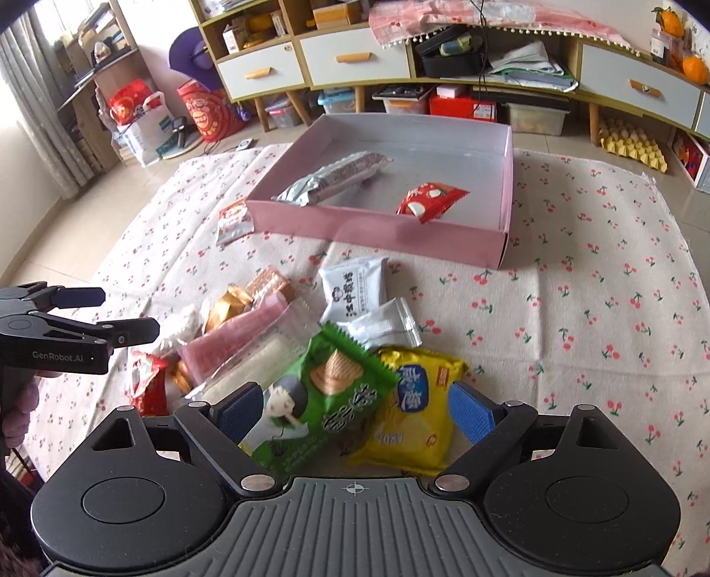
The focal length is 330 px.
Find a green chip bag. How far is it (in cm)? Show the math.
Location: (336, 383)
Edge pixels: (280, 376), (341, 431)
Size in pixels = √((341 − 280)² + (431 − 376)²) = 82 px
Physical size ≈ 4.7 cm
Depth = focal length × physical size ÷ size in pixels = 330 × 4.7 ÷ 82 = 18.9 cm
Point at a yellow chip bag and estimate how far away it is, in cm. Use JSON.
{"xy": [410, 433], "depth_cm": 18.7}
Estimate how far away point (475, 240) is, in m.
0.248
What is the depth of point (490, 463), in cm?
6.2
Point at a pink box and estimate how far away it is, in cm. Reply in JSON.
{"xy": [469, 155], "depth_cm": 36.2}
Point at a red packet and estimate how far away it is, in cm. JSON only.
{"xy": [427, 201], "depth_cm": 25.4}
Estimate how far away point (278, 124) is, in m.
1.245
